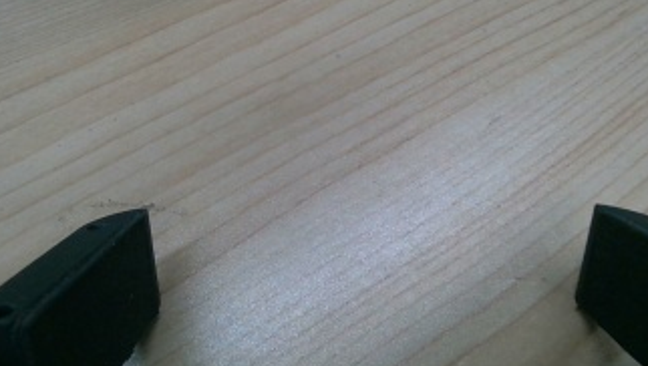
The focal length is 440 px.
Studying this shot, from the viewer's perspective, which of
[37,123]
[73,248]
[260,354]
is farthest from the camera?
[37,123]

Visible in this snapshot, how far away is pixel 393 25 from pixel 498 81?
0.106 feet

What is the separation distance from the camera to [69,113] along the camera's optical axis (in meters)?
0.11

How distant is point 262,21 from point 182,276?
74 mm

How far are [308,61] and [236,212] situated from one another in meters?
0.05

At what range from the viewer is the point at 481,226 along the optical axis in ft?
0.31

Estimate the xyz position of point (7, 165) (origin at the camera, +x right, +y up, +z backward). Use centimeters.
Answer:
(-7.4, 0.4, -10.0)

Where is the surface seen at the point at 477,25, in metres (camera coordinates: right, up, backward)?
(0.043, 0.044, -0.122)

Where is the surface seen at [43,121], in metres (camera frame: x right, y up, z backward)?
(-0.069, 0.015, -0.106)

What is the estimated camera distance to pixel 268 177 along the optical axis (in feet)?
0.33

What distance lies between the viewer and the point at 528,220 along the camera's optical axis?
0.311 ft

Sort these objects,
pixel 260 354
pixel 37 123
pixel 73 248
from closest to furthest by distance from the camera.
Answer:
1. pixel 73 248
2. pixel 260 354
3. pixel 37 123

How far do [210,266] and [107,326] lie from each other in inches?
1.15

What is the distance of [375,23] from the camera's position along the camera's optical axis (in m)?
0.12

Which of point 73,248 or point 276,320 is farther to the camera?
point 276,320

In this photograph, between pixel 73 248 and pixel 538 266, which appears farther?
pixel 538 266

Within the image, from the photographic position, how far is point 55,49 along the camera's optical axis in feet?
0.39

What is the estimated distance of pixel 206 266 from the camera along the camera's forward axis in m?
0.09

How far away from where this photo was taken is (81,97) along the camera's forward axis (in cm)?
11.0

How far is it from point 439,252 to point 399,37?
0.06 meters

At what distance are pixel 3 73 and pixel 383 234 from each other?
107 millimetres

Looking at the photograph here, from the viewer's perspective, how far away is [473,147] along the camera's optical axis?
103 millimetres
